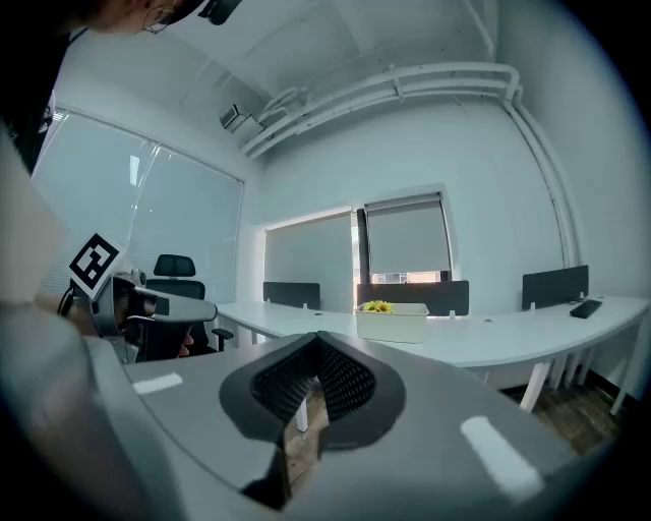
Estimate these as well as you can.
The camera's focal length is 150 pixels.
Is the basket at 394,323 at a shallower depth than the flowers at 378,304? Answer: yes
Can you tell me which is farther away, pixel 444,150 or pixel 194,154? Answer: pixel 194,154
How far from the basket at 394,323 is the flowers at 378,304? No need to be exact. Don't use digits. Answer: fifteen centimetres
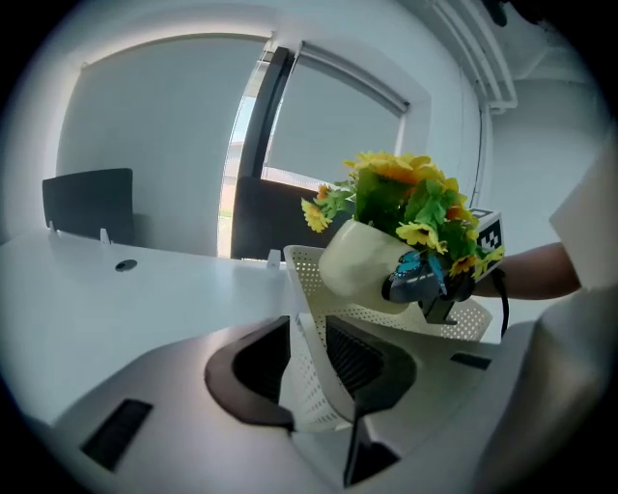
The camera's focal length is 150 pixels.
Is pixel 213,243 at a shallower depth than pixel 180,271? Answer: no
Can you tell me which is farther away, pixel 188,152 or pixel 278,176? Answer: pixel 278,176
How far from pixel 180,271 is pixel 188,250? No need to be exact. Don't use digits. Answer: twenty-seven centimetres
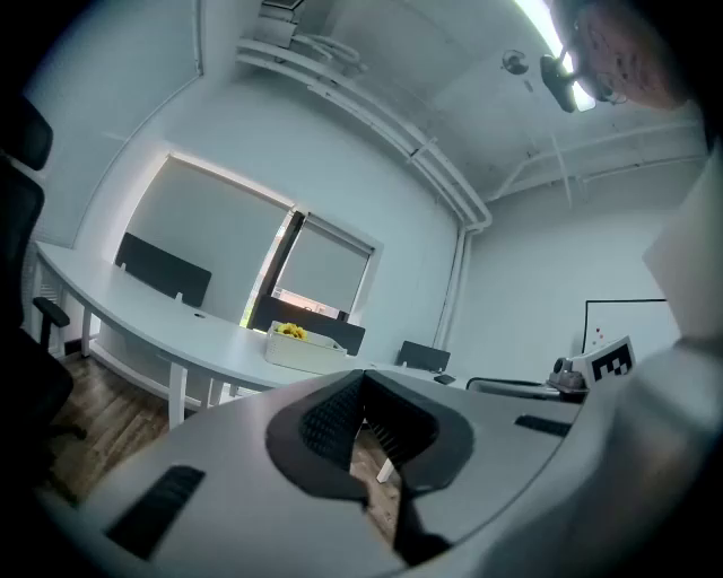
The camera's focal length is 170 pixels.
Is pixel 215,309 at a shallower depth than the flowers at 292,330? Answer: no
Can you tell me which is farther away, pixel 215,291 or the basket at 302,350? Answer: pixel 215,291
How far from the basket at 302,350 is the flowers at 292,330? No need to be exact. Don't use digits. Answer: twelve centimetres
